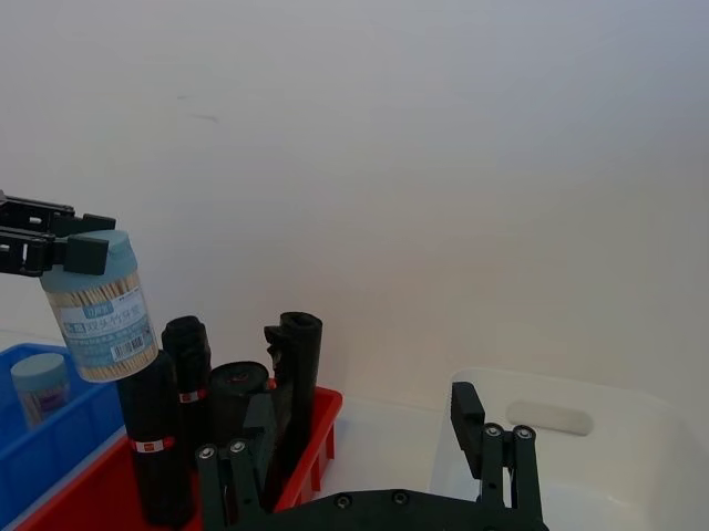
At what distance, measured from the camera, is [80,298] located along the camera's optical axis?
22.9cm

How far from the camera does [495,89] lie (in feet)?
1.412

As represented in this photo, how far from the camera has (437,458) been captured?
1.097 ft

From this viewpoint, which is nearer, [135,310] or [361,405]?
[135,310]

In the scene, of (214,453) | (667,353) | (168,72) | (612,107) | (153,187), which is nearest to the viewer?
(214,453)

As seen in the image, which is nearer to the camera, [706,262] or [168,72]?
[706,262]

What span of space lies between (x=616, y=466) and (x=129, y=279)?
1.487 feet

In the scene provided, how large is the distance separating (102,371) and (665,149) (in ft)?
1.622

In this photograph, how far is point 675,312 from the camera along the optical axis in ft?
1.464

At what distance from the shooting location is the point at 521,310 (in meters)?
0.492

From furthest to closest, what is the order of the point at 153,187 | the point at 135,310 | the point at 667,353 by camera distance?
1. the point at 153,187
2. the point at 667,353
3. the point at 135,310

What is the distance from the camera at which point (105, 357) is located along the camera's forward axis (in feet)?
0.799

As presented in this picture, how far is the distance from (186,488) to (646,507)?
1.361 feet

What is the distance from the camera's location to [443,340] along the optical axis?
0.530 metres

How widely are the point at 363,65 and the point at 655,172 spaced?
0.307m

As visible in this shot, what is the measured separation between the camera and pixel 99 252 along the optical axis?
0.223 meters

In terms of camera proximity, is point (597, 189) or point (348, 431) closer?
point (597, 189)

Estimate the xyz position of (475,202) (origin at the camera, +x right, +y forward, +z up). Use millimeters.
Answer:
(133, 470, 68)

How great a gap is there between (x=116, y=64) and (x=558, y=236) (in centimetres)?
56.2

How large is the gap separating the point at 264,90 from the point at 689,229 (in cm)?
46.6

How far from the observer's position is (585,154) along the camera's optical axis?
426mm

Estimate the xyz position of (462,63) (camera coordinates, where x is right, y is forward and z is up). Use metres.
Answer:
(0.109, 0.432, 0.202)

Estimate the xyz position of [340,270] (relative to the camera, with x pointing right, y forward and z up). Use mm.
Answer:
(-15, 541, -5)
